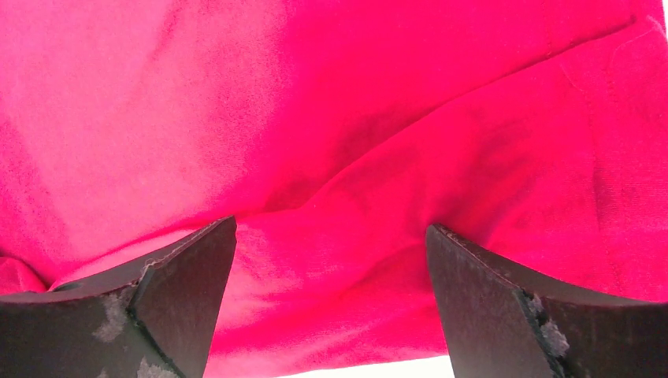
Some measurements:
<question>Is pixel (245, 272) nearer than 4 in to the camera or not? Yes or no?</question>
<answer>no</answer>
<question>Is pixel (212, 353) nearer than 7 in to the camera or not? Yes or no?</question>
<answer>no</answer>
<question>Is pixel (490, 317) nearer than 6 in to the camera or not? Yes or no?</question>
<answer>yes</answer>
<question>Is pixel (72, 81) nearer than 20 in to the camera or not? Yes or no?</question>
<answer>yes</answer>
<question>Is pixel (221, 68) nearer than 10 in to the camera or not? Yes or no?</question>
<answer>yes</answer>
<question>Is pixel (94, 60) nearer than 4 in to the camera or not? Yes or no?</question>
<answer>no</answer>
